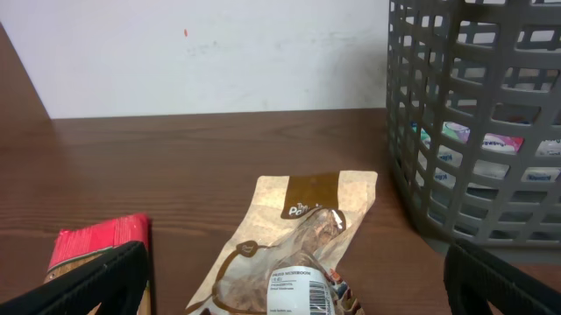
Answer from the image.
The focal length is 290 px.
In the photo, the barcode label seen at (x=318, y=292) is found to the right of the gripper.
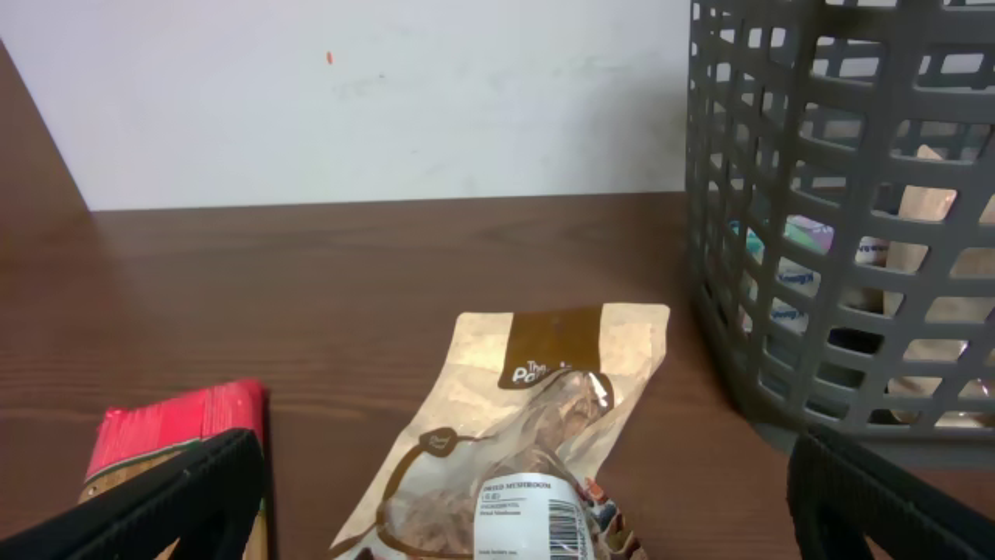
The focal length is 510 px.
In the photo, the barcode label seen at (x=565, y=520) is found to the right of the gripper.
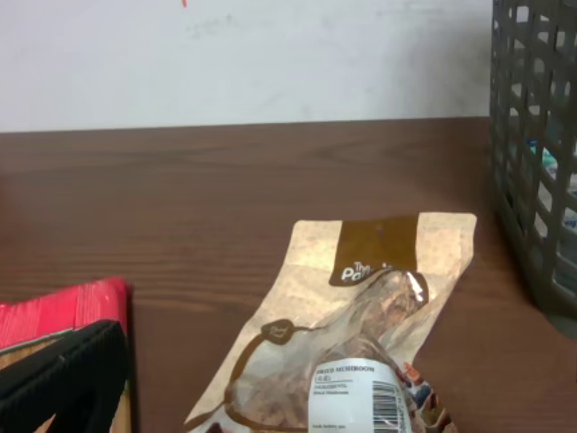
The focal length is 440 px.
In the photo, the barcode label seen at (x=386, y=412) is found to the right of the gripper.
